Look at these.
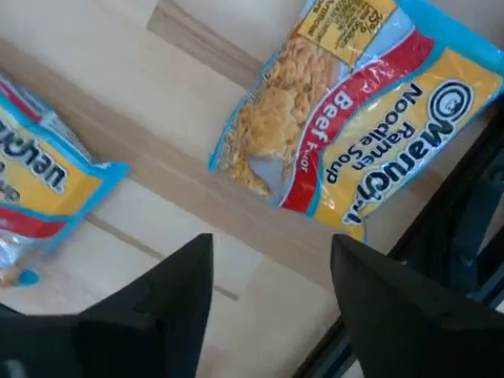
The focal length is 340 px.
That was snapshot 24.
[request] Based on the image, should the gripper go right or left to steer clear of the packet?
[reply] right
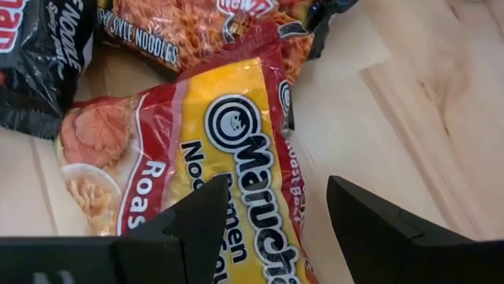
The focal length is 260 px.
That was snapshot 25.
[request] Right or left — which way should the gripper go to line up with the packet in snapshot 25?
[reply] left
